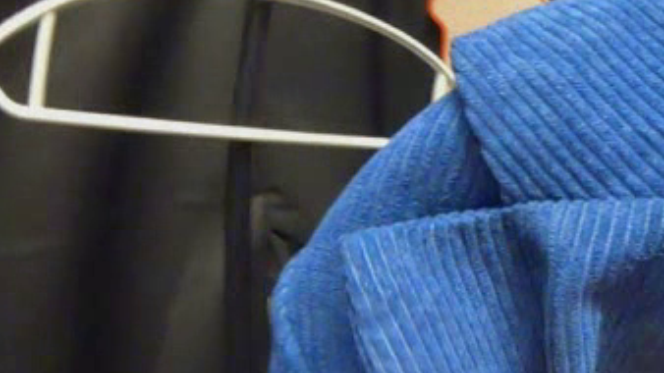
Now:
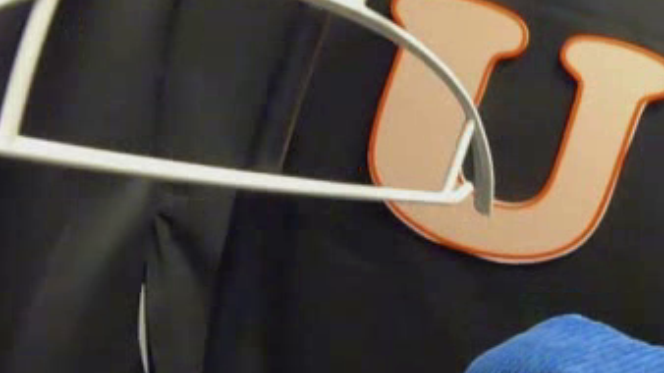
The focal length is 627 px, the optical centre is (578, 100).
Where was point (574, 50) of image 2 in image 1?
hidden
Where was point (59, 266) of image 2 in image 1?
[193, 282]
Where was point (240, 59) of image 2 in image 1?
[320, 81]
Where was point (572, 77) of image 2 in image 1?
hidden
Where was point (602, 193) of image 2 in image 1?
hidden
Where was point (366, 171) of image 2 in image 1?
hidden
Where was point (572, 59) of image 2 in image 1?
hidden
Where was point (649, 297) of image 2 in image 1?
out of view
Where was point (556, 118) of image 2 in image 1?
hidden
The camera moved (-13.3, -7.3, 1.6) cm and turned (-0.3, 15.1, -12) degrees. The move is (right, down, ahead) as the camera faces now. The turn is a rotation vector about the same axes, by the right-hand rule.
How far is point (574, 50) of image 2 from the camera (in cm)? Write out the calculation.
Match in image 1: hidden, so can't triangulate
Depth: about 68.4 cm
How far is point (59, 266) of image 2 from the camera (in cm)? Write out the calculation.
Match in image 1: (193, 282)
Lens distortion: too large to triangulate
Depth: about 46.6 cm
